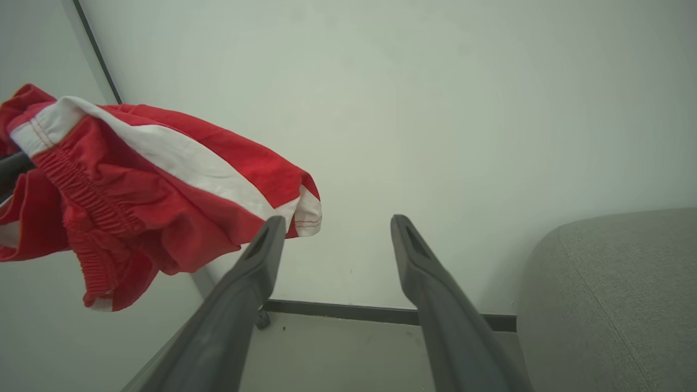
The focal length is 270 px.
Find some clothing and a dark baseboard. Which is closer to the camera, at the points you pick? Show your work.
Clothing: at (151, 191), depth: about 16.5 cm
Dark baseboard: at (381, 314), depth: about 72.6 cm
Compare the depths: 16.5 < 72.6
Answer: clothing
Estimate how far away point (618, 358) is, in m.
0.229
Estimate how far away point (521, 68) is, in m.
0.392
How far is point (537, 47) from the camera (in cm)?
37.4
